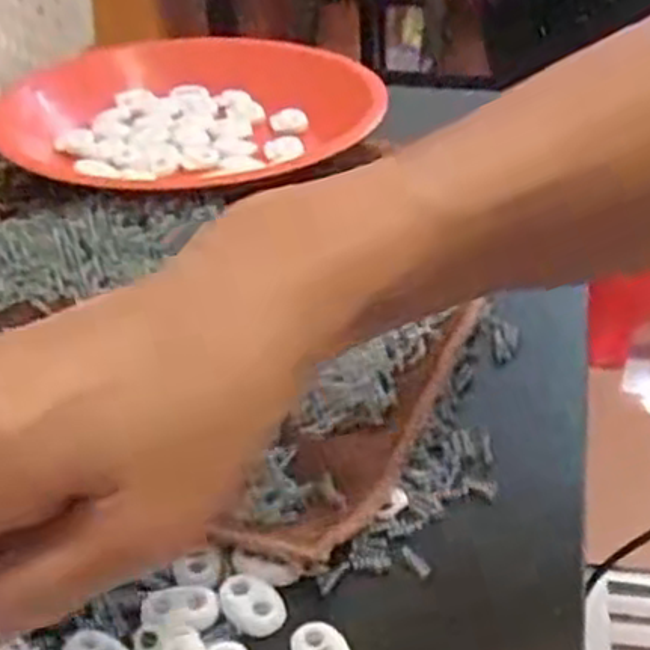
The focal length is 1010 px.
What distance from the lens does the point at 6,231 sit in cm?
46.7

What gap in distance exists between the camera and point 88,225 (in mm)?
452

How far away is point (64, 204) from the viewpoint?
0.471 metres

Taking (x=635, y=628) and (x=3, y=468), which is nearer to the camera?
(x=3, y=468)

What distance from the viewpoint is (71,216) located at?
462 millimetres

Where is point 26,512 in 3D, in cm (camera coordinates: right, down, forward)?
(-6.6, 4.2, 22.3)

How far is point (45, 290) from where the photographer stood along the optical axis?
0.439 metres

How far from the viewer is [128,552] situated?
0.769ft

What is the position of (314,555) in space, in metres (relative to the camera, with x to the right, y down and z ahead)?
(-0.003, 0.070, 0.301)

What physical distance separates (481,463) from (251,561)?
3.50 inches

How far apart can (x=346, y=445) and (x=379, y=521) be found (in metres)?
0.036

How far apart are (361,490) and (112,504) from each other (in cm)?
11.8

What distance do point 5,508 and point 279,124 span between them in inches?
14.38

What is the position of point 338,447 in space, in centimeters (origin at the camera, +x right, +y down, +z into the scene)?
(0.5, 4.2, 34.7)

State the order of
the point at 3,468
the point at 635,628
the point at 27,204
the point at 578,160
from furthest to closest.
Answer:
the point at 635,628 > the point at 27,204 > the point at 578,160 > the point at 3,468

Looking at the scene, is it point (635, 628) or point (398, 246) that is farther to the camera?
point (635, 628)

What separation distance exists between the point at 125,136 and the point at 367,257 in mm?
328

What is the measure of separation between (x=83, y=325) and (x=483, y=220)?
10.5 centimetres

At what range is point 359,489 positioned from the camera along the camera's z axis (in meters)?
0.331

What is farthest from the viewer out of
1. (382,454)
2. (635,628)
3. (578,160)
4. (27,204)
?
(635,628)

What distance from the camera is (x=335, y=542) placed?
30.6cm

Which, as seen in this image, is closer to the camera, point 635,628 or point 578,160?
point 578,160

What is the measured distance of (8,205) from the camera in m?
0.488
